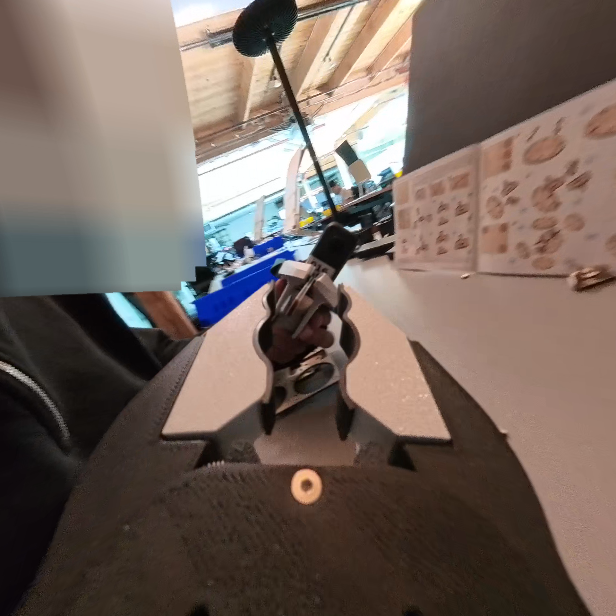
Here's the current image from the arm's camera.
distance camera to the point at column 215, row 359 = 8.3cm
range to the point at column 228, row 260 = 287.7cm
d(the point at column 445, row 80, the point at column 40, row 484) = 64.4cm
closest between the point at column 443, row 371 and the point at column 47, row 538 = the point at column 443, row 371
